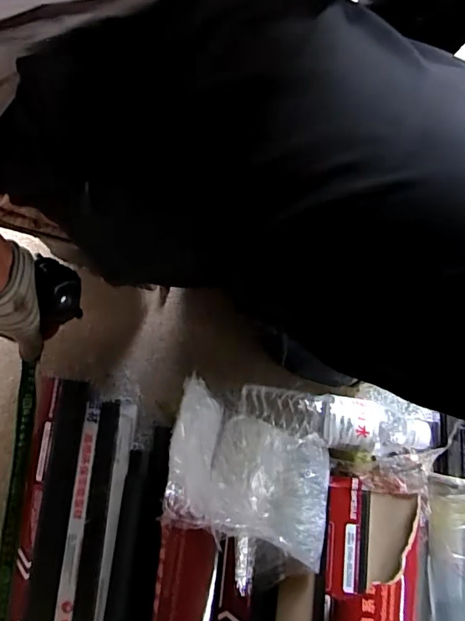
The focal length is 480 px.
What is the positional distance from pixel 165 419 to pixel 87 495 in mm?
126

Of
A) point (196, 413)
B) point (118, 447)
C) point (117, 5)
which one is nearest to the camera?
point (117, 5)

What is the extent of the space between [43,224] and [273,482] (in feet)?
1.17

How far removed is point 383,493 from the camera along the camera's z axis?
0.55m

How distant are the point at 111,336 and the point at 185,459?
234 mm

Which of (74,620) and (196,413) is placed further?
(74,620)

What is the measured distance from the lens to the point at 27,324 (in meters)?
0.51

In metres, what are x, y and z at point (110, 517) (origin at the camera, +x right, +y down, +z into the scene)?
(-0.143, 0.244, 0.562)

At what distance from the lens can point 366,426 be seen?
0.55 metres

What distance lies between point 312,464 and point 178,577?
0.612ft

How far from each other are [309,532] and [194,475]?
0.535 feet

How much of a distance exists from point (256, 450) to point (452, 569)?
0.794ft

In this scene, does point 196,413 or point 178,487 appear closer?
point 178,487

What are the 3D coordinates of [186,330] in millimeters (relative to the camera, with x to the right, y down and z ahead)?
(-60, 26, 624)

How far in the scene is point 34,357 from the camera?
1.886 ft

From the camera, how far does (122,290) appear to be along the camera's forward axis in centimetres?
63.4

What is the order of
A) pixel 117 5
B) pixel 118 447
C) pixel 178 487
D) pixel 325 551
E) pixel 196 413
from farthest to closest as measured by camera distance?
pixel 118 447
pixel 325 551
pixel 196 413
pixel 178 487
pixel 117 5

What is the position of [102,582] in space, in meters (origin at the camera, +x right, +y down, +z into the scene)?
(-0.149, 0.311, 0.545)

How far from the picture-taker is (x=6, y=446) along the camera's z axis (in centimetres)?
60.2

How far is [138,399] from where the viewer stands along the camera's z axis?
0.61 metres

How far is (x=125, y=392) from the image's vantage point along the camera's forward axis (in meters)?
0.61

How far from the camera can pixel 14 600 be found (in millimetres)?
547
